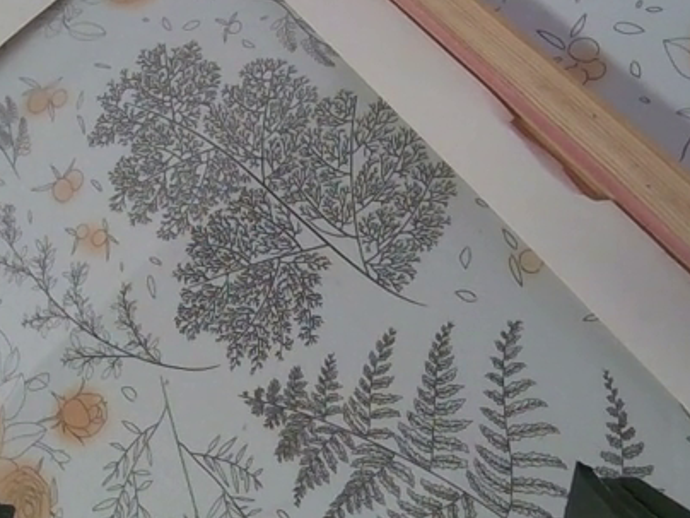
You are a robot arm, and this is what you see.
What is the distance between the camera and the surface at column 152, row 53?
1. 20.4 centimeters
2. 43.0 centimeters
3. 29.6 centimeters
3
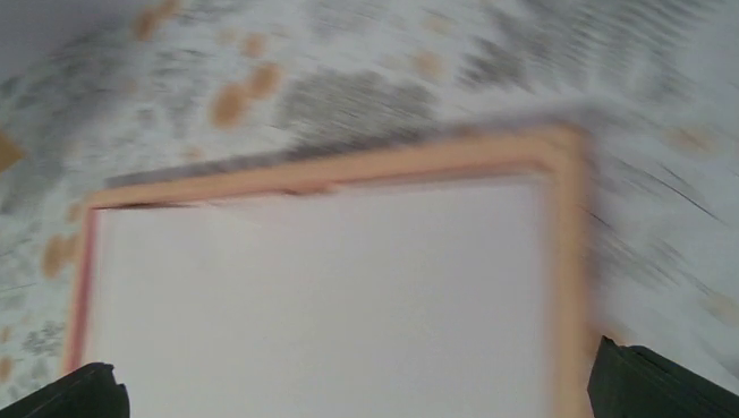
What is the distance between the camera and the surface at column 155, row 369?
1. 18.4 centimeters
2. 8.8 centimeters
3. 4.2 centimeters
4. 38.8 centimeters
4
